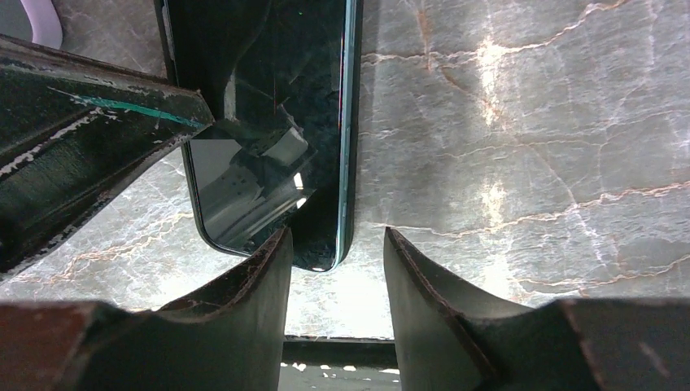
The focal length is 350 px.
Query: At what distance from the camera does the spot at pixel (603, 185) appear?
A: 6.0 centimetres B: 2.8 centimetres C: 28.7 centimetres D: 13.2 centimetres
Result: D
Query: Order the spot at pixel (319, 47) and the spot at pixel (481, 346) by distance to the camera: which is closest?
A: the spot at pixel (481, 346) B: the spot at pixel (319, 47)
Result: A
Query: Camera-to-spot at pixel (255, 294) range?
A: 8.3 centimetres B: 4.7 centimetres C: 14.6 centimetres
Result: A
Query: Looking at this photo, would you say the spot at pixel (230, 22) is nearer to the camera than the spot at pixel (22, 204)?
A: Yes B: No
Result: B
